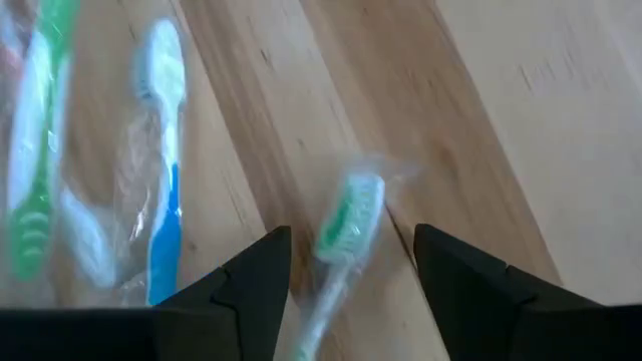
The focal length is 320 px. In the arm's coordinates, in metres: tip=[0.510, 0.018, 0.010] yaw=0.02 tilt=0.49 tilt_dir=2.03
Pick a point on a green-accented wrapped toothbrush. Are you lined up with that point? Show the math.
Green-accented wrapped toothbrush: at (341, 246)
Where the gripper would land: (360, 234)
Offset right in the image ≈ -0.007 m
Offset up in the image ≈ -0.004 m
Image right, in the arm's axes = (cos(yaw), sin(yaw)) = (cos(0.02), sin(0.02)) = (1.000, 0.020)
Image up, in the arm's axes = (-sin(yaw), cos(yaw)) = (-0.020, 1.000)
Move = offset right × image right + offset up × image up = -0.007 × (1.000, 0.020) + (-0.004) × (-0.020, 1.000) = (-0.007, -0.004) m
New position = tip + move = (0.510, 0.018) + (-0.007, -0.004) = (0.503, 0.014) m
Distance to move = √((-0.007)² + (-0.004)²) = 0.008 m
Lined up (within 0.02 m)? 0.008 < 0.02, so yes
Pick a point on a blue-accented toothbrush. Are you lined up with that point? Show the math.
Blue-accented toothbrush: at (165, 201)
Where the gripper would land: (360, 234)
Offset right in the image ≈ -0.074 m
Offset up in the image ≈ 0.011 m
Image right, in the arm's axes = (cos(yaw), sin(yaw)) = (cos(0.02), sin(0.02)) = (1.000, 0.020)
Image up, in the arm's axes = (-sin(yaw), cos(yaw)) = (-0.020, 1.000)
Move = offset right × image right + offset up × image up = -0.074 × (1.000, 0.020) + 0.011 × (-0.020, 1.000) = (-0.074, 0.010) m
New position = tip + move = (0.510, 0.018) + (-0.074, 0.010) = (0.436, 0.028) m
Distance to move = √((-0.074)² + 0.010²) = 0.075 m
Lined up (within 0.02 m)? 0.075 ≥ 0.02, so no
